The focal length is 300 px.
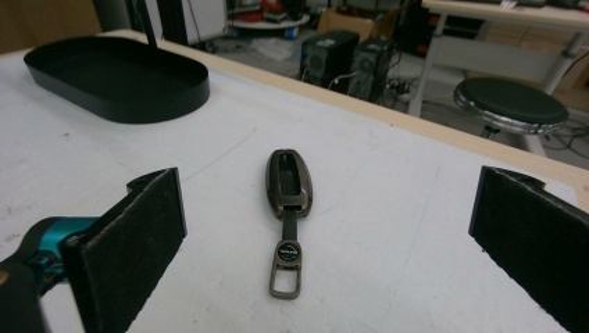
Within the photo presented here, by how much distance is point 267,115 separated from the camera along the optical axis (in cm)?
38.7

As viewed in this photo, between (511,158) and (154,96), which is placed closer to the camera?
(511,158)

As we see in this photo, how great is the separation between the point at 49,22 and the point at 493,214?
226.4 cm

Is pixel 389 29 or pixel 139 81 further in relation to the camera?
pixel 389 29

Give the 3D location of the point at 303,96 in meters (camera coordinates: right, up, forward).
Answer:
(0.013, 0.100, 0.434)

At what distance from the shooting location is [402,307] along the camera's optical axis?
7.81 inches

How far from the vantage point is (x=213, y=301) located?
0.640 ft

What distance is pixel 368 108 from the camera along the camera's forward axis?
456mm

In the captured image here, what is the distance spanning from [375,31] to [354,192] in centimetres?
232.9

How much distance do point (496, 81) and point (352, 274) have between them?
44.40 inches

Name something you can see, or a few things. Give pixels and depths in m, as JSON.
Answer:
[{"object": "key fob", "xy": [289, 182], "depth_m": 0.268}]

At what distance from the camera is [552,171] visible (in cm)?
34.8

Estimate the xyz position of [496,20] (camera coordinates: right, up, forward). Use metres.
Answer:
(0.743, 0.537, 1.099)

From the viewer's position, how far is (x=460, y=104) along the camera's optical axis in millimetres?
964

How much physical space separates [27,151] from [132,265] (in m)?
0.34

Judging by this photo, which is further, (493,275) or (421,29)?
(421,29)

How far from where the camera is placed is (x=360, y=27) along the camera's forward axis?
2271 mm

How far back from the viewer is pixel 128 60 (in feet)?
1.67
